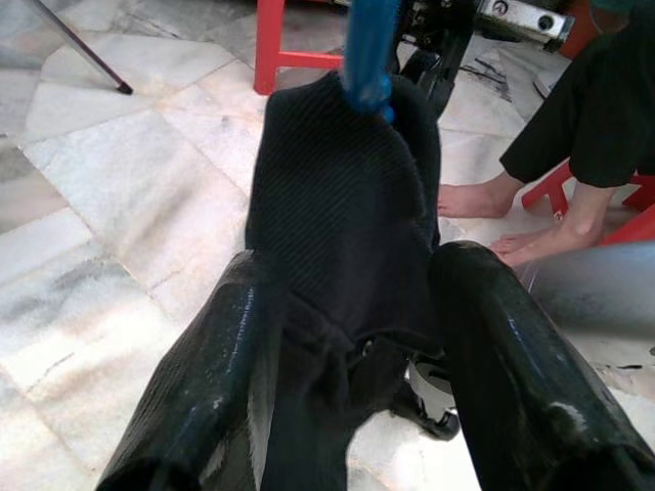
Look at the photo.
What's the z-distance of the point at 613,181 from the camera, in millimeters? About 805 mm.
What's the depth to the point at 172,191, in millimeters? Roughly 966 mm from the viewpoint.
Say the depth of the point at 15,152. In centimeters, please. It's 97.3 cm away.
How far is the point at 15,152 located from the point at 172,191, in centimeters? Approximately 38.5 cm.
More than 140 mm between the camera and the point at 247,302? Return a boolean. False
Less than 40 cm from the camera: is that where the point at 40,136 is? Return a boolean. False
